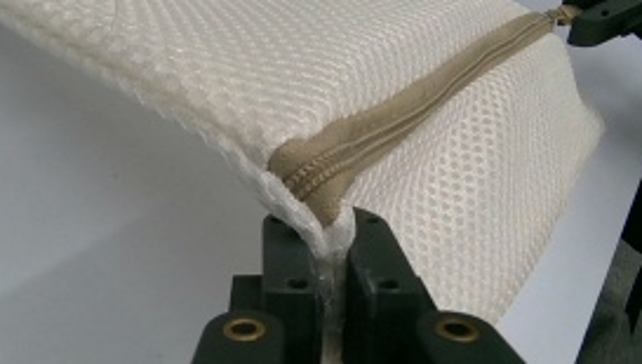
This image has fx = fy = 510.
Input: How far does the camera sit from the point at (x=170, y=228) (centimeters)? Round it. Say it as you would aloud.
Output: Fourteen centimetres.
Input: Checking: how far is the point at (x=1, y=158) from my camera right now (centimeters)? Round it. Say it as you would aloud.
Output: Thirteen centimetres.
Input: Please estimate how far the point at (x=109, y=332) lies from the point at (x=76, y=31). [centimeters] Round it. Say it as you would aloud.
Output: Seven centimetres.
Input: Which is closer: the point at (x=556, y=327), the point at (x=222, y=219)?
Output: The point at (x=222, y=219).
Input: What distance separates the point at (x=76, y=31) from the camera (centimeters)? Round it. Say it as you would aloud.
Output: Eleven centimetres.
